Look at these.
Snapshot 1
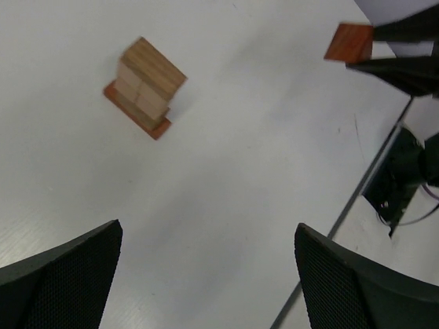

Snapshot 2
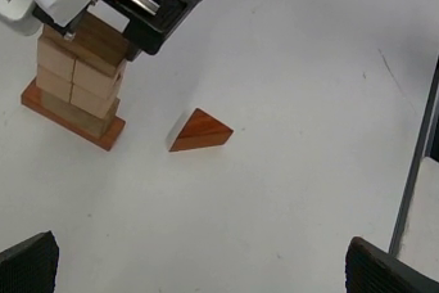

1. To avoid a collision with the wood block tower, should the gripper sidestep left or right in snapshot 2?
Right.
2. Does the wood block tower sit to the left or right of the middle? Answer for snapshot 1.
Left.
